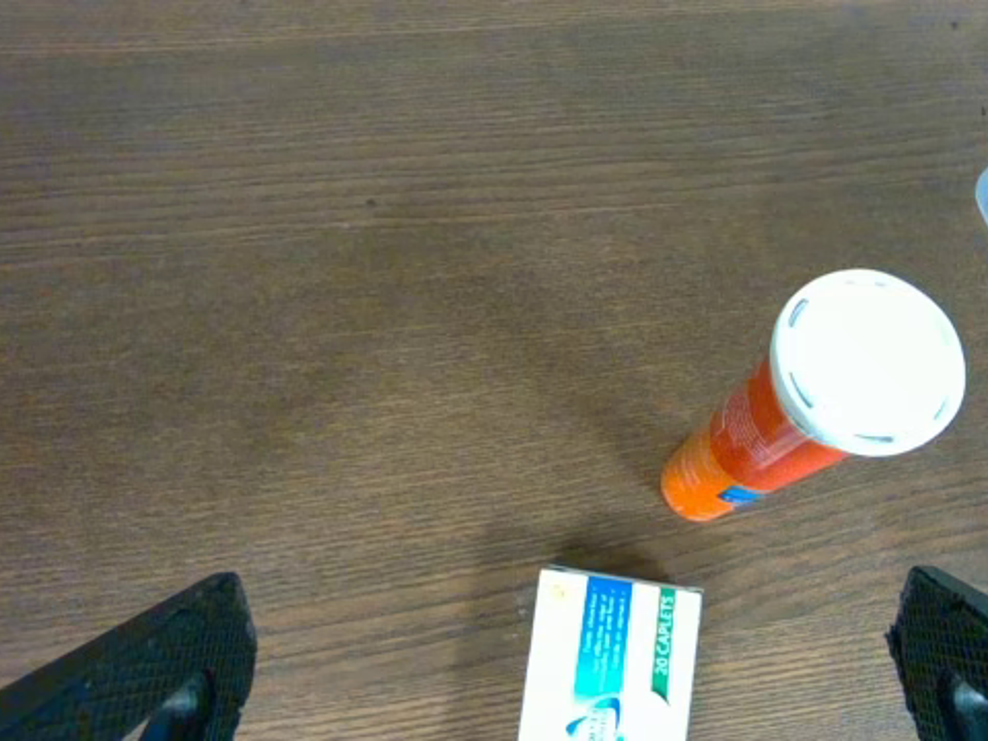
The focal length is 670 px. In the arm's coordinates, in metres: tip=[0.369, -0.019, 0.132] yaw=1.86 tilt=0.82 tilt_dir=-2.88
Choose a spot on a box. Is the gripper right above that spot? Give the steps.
Box: at (612, 655)
Spot straight below the gripper: (563, 616)
Gap right in the image ≈ 0.015 m
Gap up in the image ≈ -0.011 m
Image right, in the arm's axes = (cos(yaw), sin(yaw)) = (cos(1.86), sin(1.86)) = (-0.285, 0.958)
Image up, in the arm's axes = (-sin(yaw), cos(yaw)) = (-0.958, -0.285)
Move = gap right × image right + gap up × image up = 0.015 × (-0.285, 0.958) + (-0.011) × (-0.958, -0.285) = (0.006, 0.018) m
New position = tip + move = (0.369, -0.019) + (0.006, 0.018) = (0.375, -0.001) m
Length of the move = √(0.006² + 0.018²) = 0.019 m
Lined up (within 0.02 m)? 0.019 < 0.02, so yes
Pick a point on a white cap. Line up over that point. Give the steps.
White cap: at (869, 369)
Spot straight below the gripper: (563, 616)
Gap right in the image ≈ 0.051 m
Gap up in the image ≈ 0.040 m
Image right, in the arm's axes = (cos(yaw), sin(yaw)) = (cos(1.86), sin(1.86)) = (-0.285, 0.958)
Image up, in the arm's axes = (-sin(yaw), cos(yaw)) = (-0.958, -0.285)
Move = gap right × image right + gap up × image up = 0.051 × (-0.285, 0.958) + 0.040 × (-0.958, -0.285) = (-0.053, 0.037) m
New position = tip + move = (0.369, -0.019) + (-0.053, 0.037) = (0.316, 0.018) m
Length of the move = √((-0.053)² + 0.037²) = 0.065 m
Lined up to begin with (within 0.02 m)? 0.065 ≥ 0.02, so no
